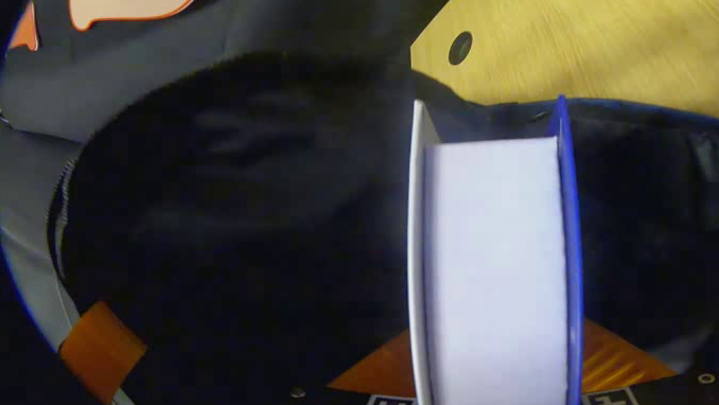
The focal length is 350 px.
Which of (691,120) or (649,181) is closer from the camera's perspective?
(691,120)

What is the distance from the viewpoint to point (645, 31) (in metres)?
0.158

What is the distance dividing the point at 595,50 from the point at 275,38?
0.456 m

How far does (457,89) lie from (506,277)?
0.394m

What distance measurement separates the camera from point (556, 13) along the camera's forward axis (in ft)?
0.817

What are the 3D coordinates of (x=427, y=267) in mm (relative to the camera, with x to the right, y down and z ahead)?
(18, 20, 91)

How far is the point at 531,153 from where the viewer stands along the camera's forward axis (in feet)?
0.279

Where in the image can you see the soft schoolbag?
(686,199)

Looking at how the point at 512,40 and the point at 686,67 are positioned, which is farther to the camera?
the point at 512,40

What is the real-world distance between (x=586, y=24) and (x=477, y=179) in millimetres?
268

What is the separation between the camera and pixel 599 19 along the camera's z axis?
19.9cm

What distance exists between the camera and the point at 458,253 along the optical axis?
0.289 feet

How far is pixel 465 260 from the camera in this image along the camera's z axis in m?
0.087

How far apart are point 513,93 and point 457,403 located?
1.085ft

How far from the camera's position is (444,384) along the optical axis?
8.3 centimetres

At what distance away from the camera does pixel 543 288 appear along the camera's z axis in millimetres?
77

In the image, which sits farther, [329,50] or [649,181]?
[329,50]

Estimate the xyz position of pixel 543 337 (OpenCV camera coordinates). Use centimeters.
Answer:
(4.4, 4.3, 7.4)
